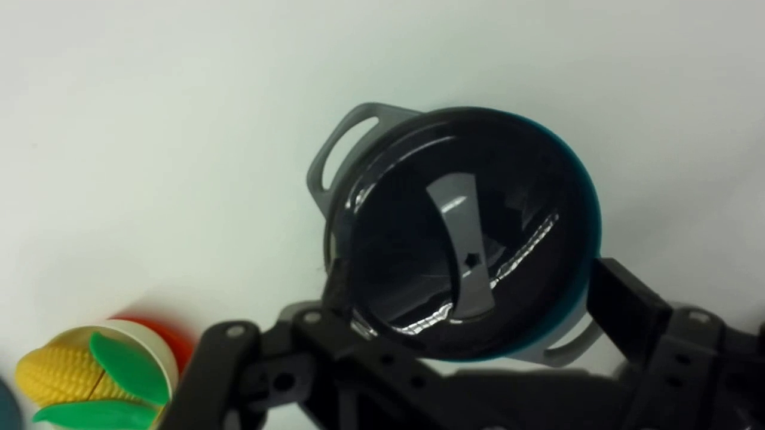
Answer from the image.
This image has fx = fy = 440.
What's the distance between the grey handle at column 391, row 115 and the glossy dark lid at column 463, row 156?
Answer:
3.2cm.
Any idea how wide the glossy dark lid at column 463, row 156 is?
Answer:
10.9cm.
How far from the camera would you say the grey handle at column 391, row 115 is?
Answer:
17.3cm.
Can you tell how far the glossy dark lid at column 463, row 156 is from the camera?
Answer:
17.1cm.
